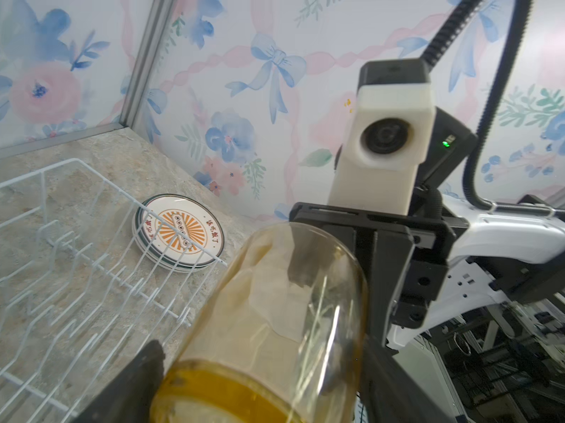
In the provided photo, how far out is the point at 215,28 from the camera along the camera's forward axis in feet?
1.865

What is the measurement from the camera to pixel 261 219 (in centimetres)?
77.7

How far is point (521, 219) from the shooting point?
0.331 metres

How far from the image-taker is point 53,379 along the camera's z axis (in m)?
0.239

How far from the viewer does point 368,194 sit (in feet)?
0.521

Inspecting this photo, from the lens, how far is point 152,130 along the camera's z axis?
0.692 meters

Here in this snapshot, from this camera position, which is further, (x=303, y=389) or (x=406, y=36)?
(x=406, y=36)

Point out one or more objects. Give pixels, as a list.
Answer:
- yellow tumbler (281, 300)

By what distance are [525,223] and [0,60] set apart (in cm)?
75.6

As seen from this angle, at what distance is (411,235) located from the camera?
0.482 feet

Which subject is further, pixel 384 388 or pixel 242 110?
pixel 242 110

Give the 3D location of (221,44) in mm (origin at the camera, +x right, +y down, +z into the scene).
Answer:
(-155, -385, 582)

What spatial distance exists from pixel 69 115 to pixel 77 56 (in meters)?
0.124

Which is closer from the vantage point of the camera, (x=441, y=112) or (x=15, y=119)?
(x=441, y=112)

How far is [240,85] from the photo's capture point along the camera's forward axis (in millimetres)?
615

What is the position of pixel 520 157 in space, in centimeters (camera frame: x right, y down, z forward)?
(54.7, -11.6, 62.4)

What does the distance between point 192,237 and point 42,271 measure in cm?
24.0

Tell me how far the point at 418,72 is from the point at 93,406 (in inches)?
6.63
